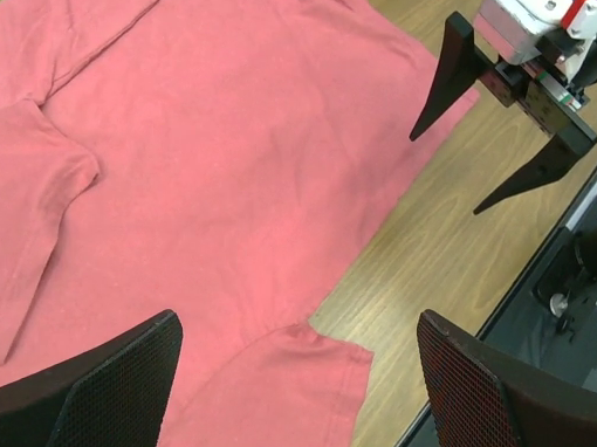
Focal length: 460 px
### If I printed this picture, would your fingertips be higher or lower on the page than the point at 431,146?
Lower.

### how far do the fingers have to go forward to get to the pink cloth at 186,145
0.285 m.

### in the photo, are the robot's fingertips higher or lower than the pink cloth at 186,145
Lower.

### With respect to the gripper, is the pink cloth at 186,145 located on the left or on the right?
Left.

